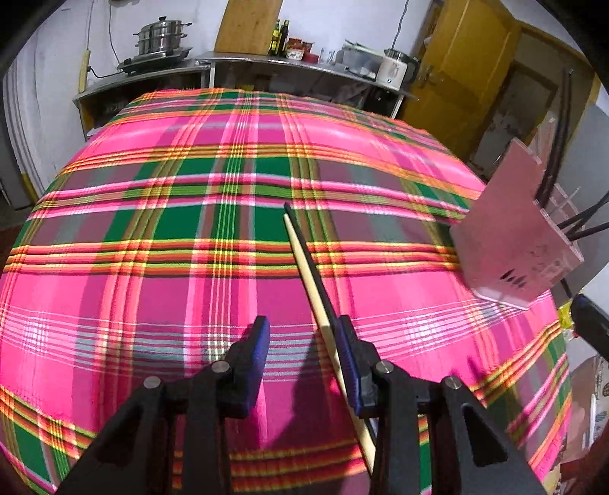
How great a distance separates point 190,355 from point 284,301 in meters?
0.065

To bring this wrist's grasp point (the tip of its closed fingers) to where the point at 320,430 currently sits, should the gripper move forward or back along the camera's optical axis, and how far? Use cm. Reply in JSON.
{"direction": "back", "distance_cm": 3.0}

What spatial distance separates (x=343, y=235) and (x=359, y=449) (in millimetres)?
152

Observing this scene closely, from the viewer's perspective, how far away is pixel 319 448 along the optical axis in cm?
9.4

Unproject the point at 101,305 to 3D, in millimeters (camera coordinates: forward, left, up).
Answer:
(108, 127, -28)

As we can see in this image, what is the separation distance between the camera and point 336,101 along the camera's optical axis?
1.231 m

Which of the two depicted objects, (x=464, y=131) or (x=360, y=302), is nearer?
(x=360, y=302)

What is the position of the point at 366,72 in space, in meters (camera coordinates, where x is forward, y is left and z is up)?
(0.991, -0.383, 1.101)

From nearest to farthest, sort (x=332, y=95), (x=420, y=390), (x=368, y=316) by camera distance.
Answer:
(x=420, y=390) → (x=368, y=316) → (x=332, y=95)

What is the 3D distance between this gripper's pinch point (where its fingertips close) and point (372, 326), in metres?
0.049

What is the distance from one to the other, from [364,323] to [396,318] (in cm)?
2.6

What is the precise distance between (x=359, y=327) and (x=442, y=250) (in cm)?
13.4

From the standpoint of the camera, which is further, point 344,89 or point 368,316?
point 344,89

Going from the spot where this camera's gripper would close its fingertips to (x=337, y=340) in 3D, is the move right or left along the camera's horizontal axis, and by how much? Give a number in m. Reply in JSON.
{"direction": "right", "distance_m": 0.018}

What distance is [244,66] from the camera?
0.941m

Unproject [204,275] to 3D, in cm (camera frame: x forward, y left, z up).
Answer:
(14.0, 6.1, -0.8)

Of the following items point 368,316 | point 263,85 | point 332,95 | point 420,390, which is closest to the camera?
point 420,390

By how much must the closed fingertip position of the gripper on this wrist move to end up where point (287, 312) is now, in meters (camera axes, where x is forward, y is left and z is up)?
(0.008, 0.008, 0.004)

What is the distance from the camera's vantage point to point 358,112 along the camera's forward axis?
42.8 centimetres

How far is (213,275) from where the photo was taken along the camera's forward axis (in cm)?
14.1

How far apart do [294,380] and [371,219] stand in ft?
0.496

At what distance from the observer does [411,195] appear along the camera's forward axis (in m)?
0.247

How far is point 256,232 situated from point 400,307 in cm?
11.8

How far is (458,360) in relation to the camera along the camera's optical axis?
13.6 centimetres

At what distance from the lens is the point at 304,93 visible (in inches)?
46.39

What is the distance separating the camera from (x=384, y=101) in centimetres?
118.9

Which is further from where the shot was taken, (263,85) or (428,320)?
(263,85)
